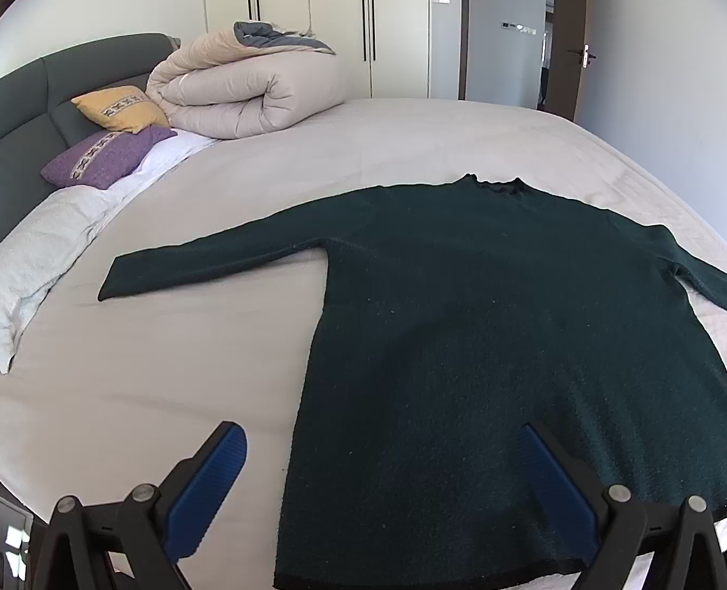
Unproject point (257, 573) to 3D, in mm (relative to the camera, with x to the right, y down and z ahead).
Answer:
(-69, 166, 138)

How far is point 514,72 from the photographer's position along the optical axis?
2.703m

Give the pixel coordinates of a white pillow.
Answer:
[23,279]

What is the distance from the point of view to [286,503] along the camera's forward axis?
0.571ft

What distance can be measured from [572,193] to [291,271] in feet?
1.620

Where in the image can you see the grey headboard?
(1, 109)

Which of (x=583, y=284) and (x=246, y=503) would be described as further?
(x=583, y=284)

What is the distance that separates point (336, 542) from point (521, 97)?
412.2cm

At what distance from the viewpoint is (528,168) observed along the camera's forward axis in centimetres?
57.1

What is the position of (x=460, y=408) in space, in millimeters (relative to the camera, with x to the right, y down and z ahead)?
(71, 83, 223)

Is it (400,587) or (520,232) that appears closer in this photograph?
(400,587)

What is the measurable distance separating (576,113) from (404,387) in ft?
7.700

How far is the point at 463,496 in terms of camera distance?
0.572ft

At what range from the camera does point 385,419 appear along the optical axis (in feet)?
0.724

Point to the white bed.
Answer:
[167, 365]

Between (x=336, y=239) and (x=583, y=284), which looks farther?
(x=336, y=239)

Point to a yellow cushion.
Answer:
(119, 109)

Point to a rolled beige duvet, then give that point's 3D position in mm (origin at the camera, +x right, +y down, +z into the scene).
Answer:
[252,87], at (-346, -648, 827)

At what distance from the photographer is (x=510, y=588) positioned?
0.398ft

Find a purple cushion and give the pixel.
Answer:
(103, 157)

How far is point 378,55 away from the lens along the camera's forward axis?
5.753ft

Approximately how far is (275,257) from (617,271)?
0.428 meters

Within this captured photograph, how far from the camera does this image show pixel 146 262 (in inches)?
15.78
